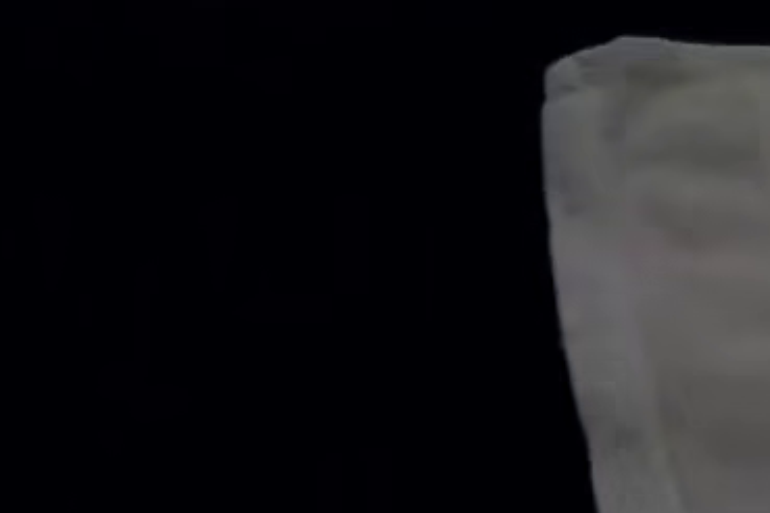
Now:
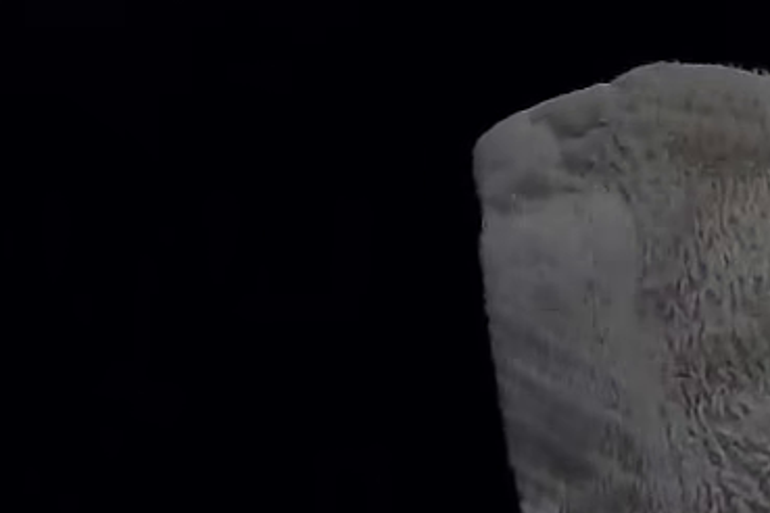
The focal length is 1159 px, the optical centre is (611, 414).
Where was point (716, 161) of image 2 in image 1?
[648, 77]
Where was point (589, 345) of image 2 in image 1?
[579, 146]
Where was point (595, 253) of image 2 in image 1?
[587, 112]
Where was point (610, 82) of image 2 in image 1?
[604, 42]
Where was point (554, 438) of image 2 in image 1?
[559, 179]
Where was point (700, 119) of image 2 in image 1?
[644, 59]
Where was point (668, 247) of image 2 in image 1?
[619, 111]
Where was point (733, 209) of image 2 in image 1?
[652, 97]
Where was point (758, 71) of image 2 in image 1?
[678, 39]
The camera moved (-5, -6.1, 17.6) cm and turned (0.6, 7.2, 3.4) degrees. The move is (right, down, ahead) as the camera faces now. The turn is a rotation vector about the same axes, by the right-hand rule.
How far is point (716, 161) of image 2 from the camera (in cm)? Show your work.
Same point in image 1: (648, 77)
Lens distortion: too large to triangulate
Depth ~ 14.9 cm
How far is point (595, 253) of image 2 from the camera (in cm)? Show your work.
Same point in image 1: (587, 112)
Lens distortion: too large to triangulate
Depth ~ 14.0 cm
